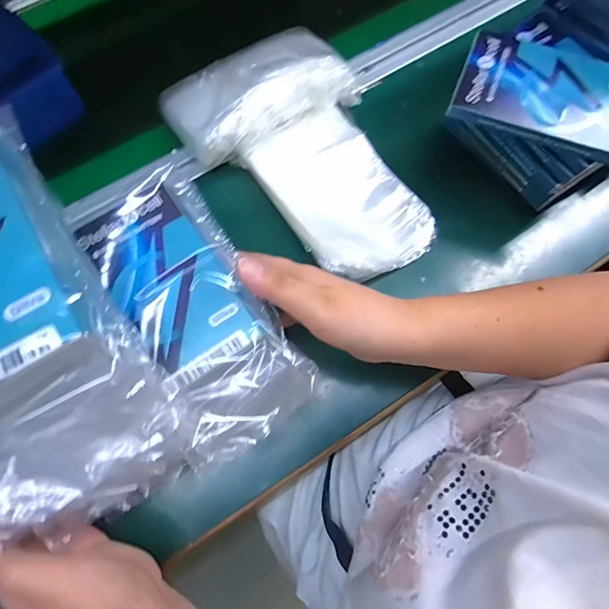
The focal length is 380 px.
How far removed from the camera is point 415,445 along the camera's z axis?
0.320 metres

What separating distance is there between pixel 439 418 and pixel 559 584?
16.6 cm

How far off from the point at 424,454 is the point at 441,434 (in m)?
0.022

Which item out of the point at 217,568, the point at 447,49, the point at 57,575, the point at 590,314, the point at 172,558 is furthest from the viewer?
the point at 217,568

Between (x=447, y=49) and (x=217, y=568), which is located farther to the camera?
(x=217, y=568)

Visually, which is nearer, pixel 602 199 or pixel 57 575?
pixel 57 575

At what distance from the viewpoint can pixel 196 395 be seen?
0.237 m

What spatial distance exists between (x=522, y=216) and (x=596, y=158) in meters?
0.094

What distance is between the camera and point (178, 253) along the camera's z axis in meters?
0.251

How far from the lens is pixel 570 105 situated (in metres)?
0.286

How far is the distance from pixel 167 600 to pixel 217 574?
460 millimetres

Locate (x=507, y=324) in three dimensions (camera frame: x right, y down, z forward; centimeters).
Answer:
(13.5, 1.4, 25.1)

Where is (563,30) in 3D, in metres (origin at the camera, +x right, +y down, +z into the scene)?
(0.225, -0.238, 0.327)

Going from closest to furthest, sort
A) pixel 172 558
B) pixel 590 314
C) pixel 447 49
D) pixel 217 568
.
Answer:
pixel 590 314
pixel 172 558
pixel 447 49
pixel 217 568

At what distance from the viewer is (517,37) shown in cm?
32.0

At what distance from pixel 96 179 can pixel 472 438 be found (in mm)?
480

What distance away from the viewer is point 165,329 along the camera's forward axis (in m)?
0.233

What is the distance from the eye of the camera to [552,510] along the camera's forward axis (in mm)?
175

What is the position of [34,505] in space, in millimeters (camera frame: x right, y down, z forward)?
(-123, 92, 172)

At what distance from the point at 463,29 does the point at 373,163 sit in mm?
227

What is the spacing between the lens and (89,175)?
1.459 ft

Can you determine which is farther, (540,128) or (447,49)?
(447,49)

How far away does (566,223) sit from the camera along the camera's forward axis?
363 millimetres
